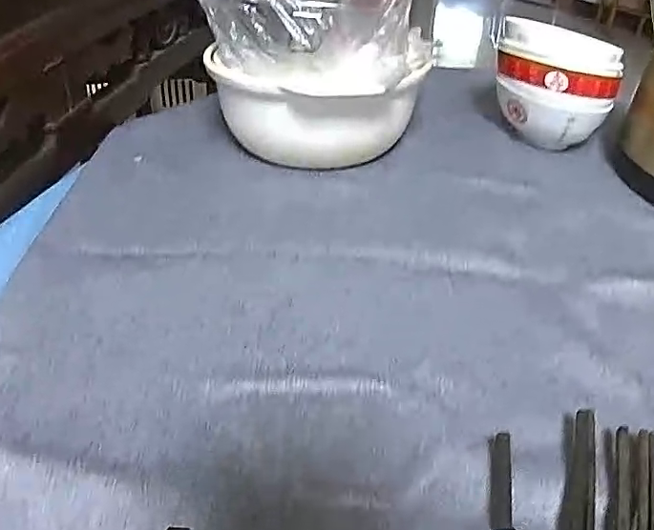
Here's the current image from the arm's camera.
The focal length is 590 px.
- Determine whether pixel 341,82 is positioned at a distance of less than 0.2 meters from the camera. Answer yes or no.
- No
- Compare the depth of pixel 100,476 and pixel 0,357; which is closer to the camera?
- Pixel 100,476
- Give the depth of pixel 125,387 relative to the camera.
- 0.279 meters
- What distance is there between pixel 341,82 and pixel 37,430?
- 0.286 meters
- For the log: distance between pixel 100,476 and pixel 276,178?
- 0.265 meters
